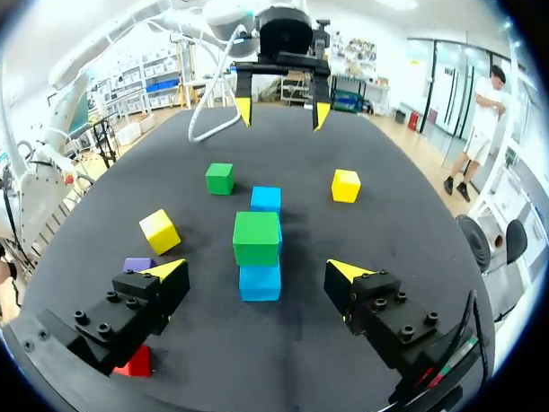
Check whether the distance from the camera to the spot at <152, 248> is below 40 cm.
yes
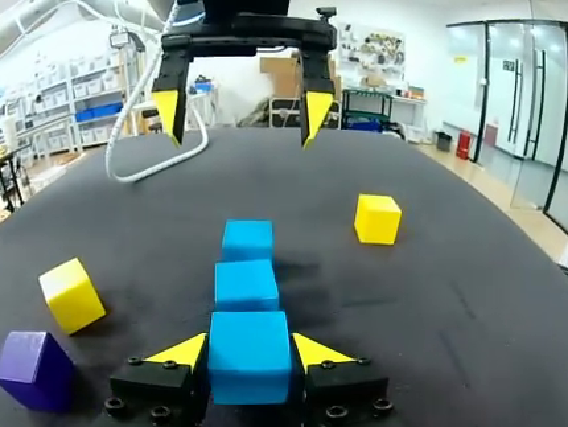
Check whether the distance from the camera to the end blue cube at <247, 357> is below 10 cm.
yes
